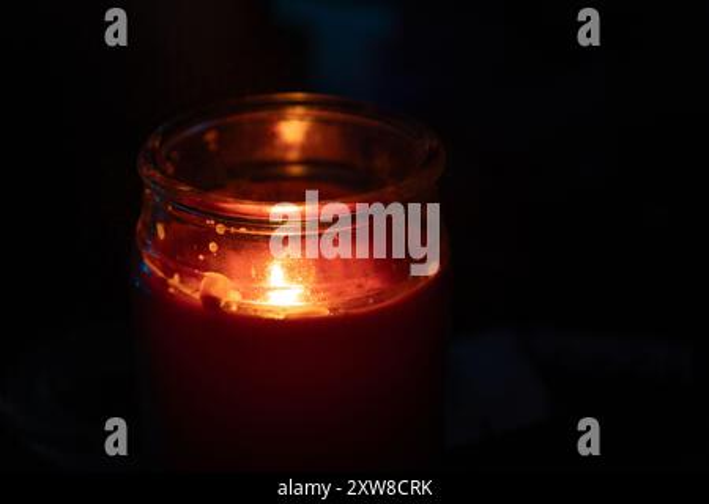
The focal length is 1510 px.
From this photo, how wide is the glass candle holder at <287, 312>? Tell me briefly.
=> I'd say 74 mm.
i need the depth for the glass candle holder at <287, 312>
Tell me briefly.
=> Somewhere near 348 mm.
